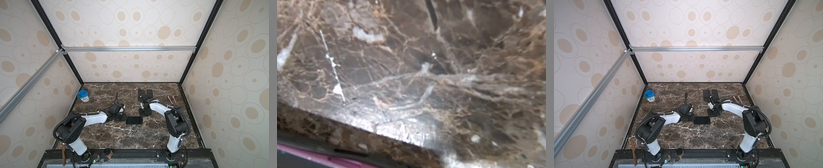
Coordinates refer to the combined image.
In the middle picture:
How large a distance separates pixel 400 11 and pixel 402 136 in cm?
5.7

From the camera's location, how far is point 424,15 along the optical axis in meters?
0.100

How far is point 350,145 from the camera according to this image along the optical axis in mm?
130

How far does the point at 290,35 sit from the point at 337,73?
3.0 centimetres

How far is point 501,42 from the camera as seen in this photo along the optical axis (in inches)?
3.68

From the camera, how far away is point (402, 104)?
0.114 meters

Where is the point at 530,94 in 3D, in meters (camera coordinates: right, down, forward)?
(0.051, 0.004, 0.095)

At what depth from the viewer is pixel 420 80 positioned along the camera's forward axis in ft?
0.355

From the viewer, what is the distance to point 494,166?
0.355 ft

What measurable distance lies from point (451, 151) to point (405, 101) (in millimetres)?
33

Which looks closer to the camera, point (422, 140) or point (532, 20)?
point (532, 20)

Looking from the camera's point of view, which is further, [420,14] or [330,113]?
[330,113]

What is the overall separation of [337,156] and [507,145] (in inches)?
3.34

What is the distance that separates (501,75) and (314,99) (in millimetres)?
97

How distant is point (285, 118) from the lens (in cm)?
13.8

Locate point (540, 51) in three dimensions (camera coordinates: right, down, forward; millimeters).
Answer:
(52, -12, 90)

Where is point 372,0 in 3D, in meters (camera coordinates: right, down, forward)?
(-0.017, -0.035, 0.105)

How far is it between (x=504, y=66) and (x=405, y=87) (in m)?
0.046

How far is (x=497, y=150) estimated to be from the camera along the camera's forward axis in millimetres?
106

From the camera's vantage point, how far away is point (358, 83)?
11.8cm

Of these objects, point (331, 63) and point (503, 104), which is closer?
point (503, 104)
